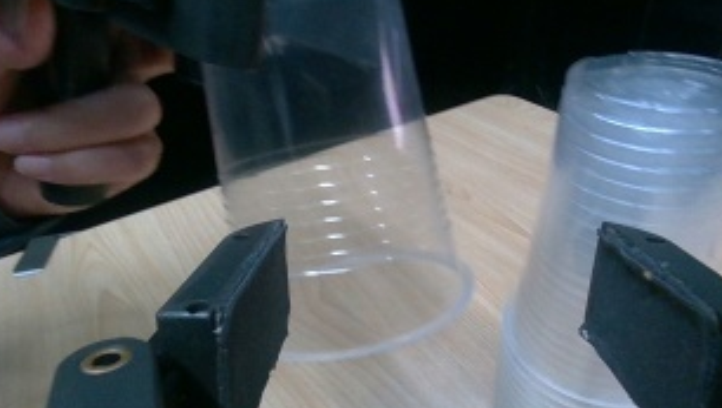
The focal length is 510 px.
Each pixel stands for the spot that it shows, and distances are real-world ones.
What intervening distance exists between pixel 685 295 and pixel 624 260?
0.016 metres

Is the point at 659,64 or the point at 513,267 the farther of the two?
the point at 513,267

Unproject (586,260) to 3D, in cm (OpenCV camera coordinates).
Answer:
(6.6, 1.7, 14.6)

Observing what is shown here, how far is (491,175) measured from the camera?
466 mm

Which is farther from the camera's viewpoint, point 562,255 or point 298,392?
point 298,392

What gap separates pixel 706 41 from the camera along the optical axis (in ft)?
3.950

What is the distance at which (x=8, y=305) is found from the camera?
0.368 meters

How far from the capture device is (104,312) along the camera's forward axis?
1.155ft

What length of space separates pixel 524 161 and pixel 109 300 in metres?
0.369

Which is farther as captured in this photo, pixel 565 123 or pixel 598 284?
pixel 565 123

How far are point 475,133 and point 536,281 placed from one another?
0.392m

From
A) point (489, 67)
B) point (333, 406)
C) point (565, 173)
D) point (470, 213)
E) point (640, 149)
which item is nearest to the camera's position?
point (640, 149)

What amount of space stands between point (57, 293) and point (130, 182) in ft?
0.735

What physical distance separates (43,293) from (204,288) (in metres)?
0.369

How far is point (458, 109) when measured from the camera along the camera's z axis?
0.598 m

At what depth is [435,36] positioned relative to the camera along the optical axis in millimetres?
1234

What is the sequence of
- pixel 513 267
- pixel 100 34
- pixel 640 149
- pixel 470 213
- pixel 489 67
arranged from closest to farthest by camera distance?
pixel 640 149
pixel 100 34
pixel 513 267
pixel 470 213
pixel 489 67

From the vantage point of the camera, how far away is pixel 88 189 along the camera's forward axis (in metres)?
0.202

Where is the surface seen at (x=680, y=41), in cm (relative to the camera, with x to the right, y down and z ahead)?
(79.0, -40.2, 124.2)

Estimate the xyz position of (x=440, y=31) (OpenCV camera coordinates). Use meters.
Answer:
(0.190, -0.408, 1.234)

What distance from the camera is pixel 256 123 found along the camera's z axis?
0.129 metres

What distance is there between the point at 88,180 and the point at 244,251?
13.5 centimetres

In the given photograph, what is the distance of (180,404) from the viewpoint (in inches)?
2.75
